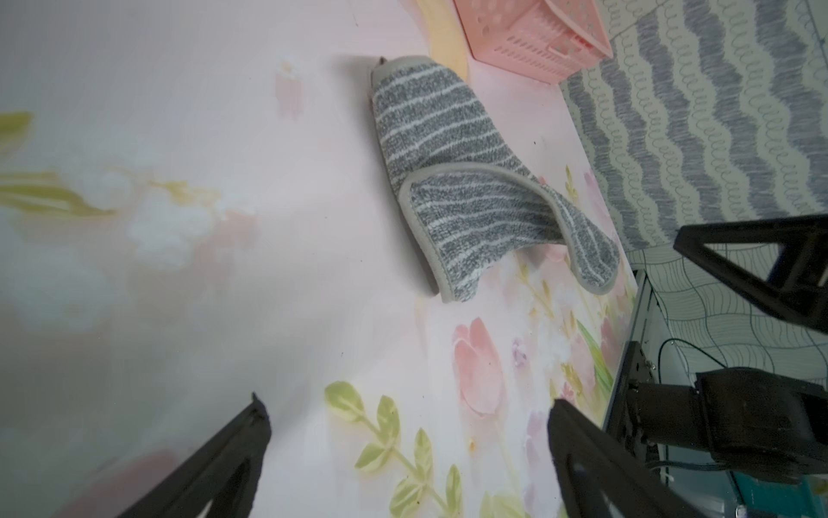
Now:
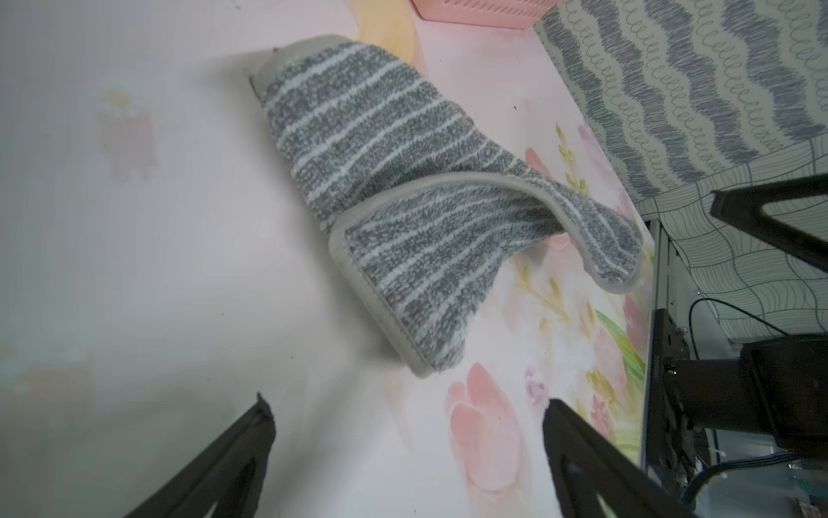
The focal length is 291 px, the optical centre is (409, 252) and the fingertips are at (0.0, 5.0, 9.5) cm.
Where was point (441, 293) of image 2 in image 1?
[468, 243]
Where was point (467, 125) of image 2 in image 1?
[501, 139]
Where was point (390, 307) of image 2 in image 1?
[433, 242]
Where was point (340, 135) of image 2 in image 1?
[419, 121]
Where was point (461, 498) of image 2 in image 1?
[455, 406]
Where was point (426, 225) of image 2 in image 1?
[461, 201]
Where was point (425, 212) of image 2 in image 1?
[462, 191]
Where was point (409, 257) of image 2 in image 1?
[449, 215]
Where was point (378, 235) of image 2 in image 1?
[431, 195]
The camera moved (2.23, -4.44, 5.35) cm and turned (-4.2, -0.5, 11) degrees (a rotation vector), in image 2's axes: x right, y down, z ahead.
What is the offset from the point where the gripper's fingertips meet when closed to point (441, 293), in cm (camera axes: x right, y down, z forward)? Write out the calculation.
Same point in image 1: (468, 243)
Lens distortion: small
Corrected for the turn = (468, 243) rotated by (4.2, 0.5, -11) degrees = (466, 210)
Shift in y = 210 - 293 = -83 px
Pixels from centre = 210 - 252 = -42 px
Depth = (focal length * move down - pixels from centre * move ahead) / shift = (291 * (-4.44) - (-42) * 5.35) / (-83) = (-1292.04 - (-224.7)) / (-83) = -1067.34 / (-83) = 12.9 cm
Right of the camera = (x - centre x) * depth / focal length = (441 - 409) * 12.9 / 291 = 1.4 cm
Down from the camera = (y - centre y) * depth / focal length = (293 - 252) * 12.9 / 291 = 1.8 cm
Offset = (right, down, depth) - fingertips = (1.4, 1.8, 12.9) - (0.0, 5.0, 9.5) = (1.4, -3.2, 3.4) cm
Is that point where the fingertips would close? no
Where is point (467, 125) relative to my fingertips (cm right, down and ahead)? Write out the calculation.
Same point in image 1: (501, 139)
Lens distortion: small
Corrected for the turn = (501, 139) rotated by (4.2, 0.5, -11) degrees = (481, 97)
Shift in y = 97 - 125 = -28 px
Pixels from centre = 97 - 252 = -155 px
Depth = (focal length * move down - pixels from centre * move ahead) / shift = (291 * (-4.44) - (-155) * 5.35) / (-28) = (-1292.04 - (-829.25)) / (-28) = -462.79 / (-28) = 16.5 cm
Right of the camera ≈ 3.3 cm
Down from the camera ≈ -6.8 cm
Offset = (right, down, depth) - fingertips = (3.3, -6.8, 16.5) - (0.0, 5.0, 9.5) = (3.3, -11.8, 7.0) cm
Is that point where the fingertips would close? no
